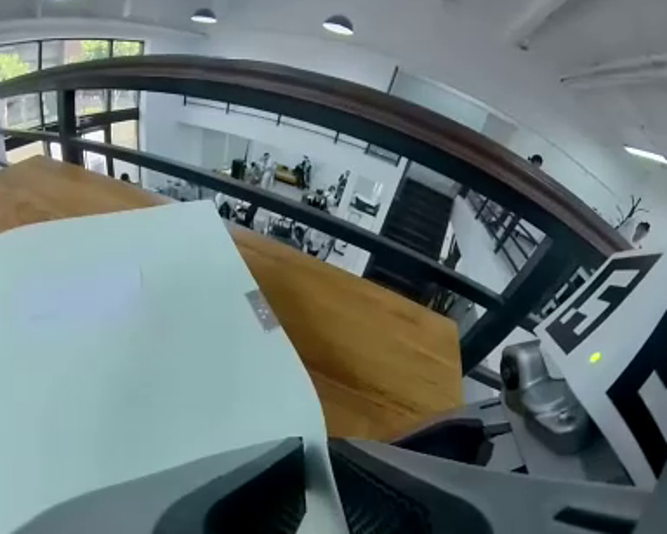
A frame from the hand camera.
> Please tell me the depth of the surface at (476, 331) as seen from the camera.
about 0.52 meters
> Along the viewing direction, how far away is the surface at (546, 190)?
about 0.34 meters
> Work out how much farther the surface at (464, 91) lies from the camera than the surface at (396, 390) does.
about 4.73 meters
